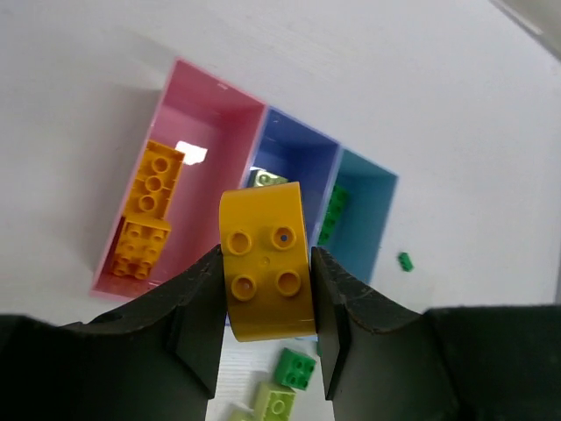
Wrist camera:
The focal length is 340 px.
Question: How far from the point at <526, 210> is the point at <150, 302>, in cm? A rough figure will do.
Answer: 66

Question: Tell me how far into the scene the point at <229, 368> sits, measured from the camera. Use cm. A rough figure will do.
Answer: 33

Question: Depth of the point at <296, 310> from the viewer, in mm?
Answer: 127

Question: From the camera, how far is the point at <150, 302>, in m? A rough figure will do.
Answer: 0.09

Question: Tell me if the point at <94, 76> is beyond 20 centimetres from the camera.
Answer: Yes.

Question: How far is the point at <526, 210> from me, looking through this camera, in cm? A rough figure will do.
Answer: 57

